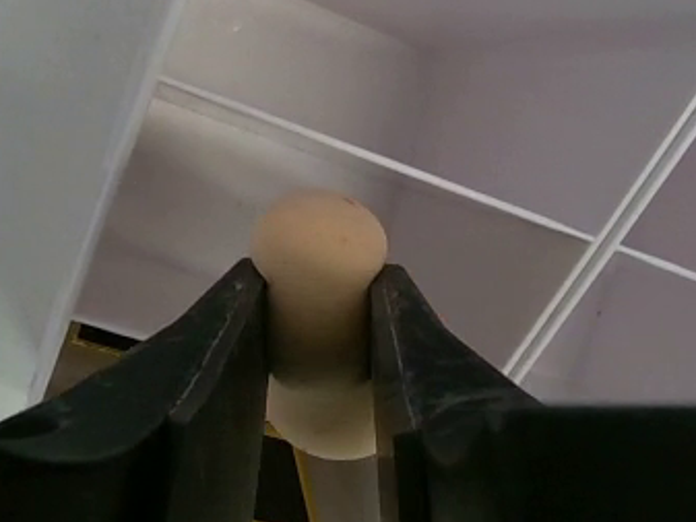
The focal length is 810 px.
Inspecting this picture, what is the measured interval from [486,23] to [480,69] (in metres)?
0.02

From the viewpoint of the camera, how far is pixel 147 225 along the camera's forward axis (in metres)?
0.25

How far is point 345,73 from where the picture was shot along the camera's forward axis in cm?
26.1

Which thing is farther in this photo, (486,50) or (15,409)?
(15,409)

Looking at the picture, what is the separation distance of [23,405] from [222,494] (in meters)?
0.17

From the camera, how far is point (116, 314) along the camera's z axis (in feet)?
0.84

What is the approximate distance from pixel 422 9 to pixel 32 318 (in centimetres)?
14.9

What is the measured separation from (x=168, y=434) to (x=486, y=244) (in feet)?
0.46

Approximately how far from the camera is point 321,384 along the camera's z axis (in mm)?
143

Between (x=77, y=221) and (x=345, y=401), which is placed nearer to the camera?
(x=345, y=401)

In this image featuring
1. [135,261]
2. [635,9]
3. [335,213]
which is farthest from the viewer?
[135,261]

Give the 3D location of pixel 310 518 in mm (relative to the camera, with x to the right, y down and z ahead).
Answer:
(-8, 57, 185)

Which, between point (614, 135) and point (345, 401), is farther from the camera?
point (614, 135)

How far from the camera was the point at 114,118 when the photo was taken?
0.799 feet

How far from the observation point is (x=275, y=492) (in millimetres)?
188

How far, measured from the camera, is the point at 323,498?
0.752 feet

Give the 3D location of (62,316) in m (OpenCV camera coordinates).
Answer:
(-0.058, 0.011, 0.166)

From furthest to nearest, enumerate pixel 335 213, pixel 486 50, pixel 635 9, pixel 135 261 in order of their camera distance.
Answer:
1. pixel 135 261
2. pixel 486 50
3. pixel 635 9
4. pixel 335 213

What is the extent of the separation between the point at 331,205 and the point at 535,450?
0.333ft

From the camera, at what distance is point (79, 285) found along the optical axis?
162 mm

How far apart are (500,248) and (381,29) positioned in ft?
0.32

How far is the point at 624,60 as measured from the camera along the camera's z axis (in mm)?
169

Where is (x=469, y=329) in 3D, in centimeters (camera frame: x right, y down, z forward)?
(3.0, 1.6, 20.0)
